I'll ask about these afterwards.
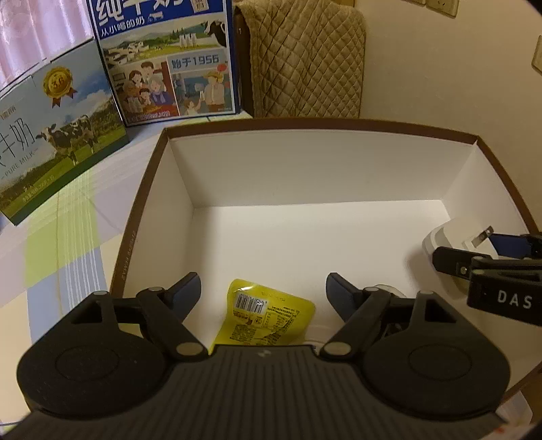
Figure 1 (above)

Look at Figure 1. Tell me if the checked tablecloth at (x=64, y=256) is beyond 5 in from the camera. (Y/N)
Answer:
Y
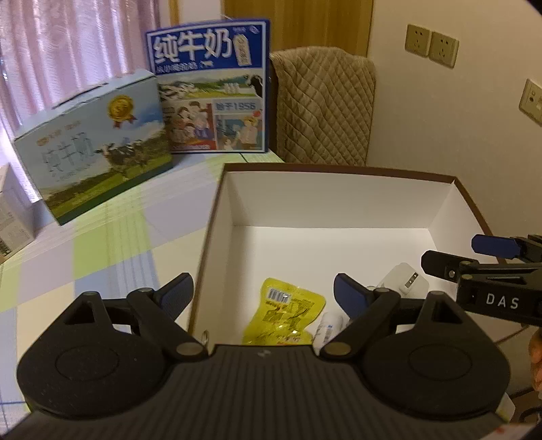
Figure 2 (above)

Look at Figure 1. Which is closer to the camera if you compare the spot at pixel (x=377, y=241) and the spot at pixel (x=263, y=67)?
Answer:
Closer: the spot at pixel (x=377, y=241)
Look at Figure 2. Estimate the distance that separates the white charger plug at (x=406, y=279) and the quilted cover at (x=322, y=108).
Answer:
roughly 20.6 in
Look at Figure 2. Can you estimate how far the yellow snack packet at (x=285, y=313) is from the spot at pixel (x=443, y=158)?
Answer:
Roughly 26.5 in.
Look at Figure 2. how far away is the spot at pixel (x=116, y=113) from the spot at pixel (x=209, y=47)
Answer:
7.6 in
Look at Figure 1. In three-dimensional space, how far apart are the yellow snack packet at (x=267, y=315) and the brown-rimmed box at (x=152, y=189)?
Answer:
Around 5.6 in.
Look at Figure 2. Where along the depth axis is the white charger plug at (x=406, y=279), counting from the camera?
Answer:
Depth: 11.1 in.
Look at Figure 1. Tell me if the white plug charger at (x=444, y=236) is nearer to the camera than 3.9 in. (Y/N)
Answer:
N
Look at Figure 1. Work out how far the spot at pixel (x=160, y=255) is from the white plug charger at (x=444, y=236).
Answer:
Estimated: 8.7 in.
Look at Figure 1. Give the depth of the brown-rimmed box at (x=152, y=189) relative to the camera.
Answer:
The brown-rimmed box at (x=152, y=189) sits about 7.0 in away.
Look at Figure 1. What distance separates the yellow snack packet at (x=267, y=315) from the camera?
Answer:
It's roughly 8.4 in from the lens.
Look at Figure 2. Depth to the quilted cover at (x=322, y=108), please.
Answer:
Roughly 25.3 in from the viewpoint.
